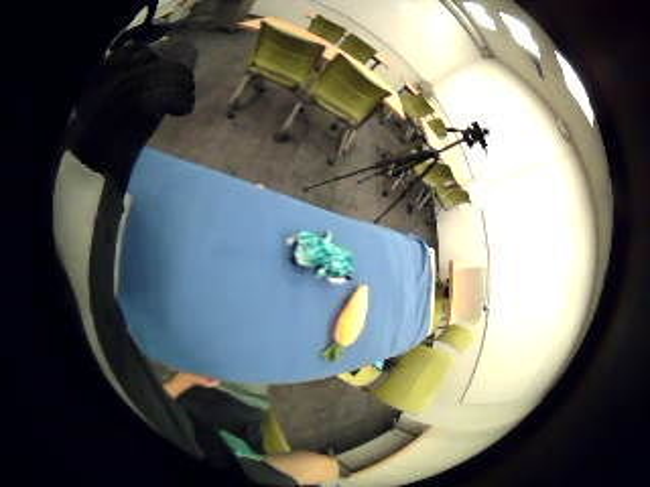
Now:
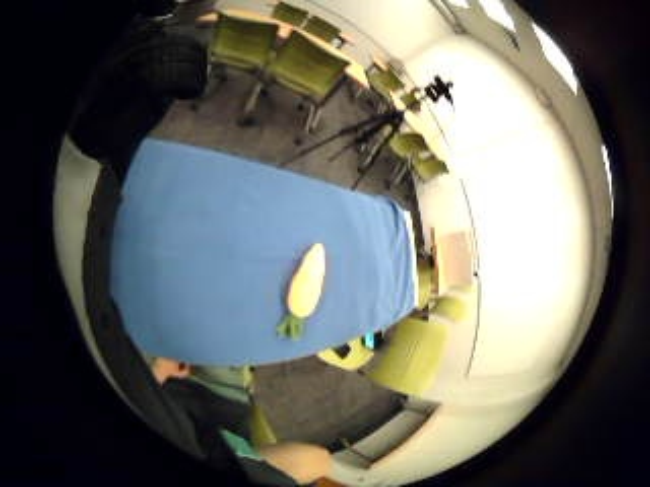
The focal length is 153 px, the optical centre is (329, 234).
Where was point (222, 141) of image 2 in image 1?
[258, 153]
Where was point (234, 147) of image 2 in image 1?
[270, 161]
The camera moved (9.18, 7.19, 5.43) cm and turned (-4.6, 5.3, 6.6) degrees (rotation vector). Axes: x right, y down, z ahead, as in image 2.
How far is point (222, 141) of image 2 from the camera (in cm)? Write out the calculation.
Same point in image 1: (258, 153)
Lens distortion: too large to triangulate
Depth: about 91.9 cm
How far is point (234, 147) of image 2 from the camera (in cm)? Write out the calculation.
Same point in image 1: (270, 161)
Lens distortion: too large to triangulate
Depth: about 97.8 cm
